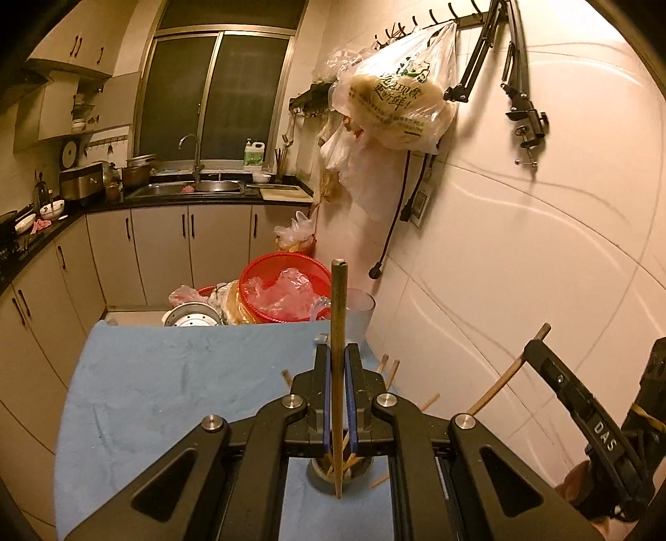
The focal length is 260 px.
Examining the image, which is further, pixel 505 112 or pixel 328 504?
pixel 505 112

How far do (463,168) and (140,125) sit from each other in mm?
2094

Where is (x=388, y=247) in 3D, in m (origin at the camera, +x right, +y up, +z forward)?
(0.160, 0.109, 0.720)

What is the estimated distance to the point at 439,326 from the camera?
53.2cm

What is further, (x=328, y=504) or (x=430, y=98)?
(x=430, y=98)

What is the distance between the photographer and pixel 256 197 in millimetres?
1296

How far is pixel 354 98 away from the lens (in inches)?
16.75

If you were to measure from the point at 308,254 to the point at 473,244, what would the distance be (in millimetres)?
993

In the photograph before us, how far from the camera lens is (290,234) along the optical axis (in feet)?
4.097

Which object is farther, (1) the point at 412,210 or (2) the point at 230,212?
(2) the point at 230,212

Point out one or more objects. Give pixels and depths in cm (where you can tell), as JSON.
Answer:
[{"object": "red basket", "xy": [283, 287], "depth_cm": 80.0}, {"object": "dark grey utensil cup", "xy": [322, 476], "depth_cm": 25.2}, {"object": "wooden chopstick", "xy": [338, 316], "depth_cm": 11.0}, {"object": "metal pot", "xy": [192, 321]}, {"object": "blue cloth", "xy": [167, 387], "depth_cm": 38.1}, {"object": "tiled wall", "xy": [500, 271], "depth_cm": 38.1}]

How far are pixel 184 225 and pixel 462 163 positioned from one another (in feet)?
4.425

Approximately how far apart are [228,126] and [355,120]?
152.6 centimetres

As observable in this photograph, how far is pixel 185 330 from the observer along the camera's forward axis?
516 millimetres

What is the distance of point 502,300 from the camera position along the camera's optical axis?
378 millimetres

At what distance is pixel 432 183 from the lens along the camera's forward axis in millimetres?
527

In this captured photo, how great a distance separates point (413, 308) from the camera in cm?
61.9

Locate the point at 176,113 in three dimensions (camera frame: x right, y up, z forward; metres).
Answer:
(-1.135, 1.254, 1.289)
